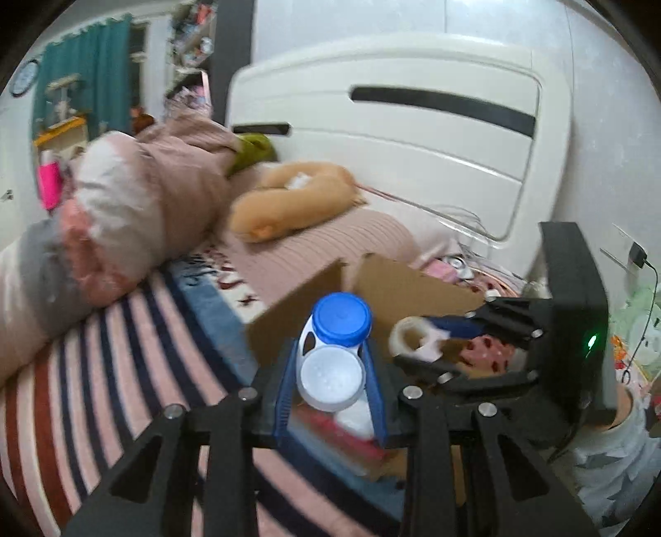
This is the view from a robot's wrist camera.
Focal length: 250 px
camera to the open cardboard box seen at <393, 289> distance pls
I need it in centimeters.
27.8 centimeters.
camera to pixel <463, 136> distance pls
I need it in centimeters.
47.1 centimeters.
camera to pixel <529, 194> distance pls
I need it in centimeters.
41.1 centimeters.
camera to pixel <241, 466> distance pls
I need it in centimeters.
4.7 centimeters.
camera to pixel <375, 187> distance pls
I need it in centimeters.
70.0 centimeters.
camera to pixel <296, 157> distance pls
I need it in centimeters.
87.6 centimeters.
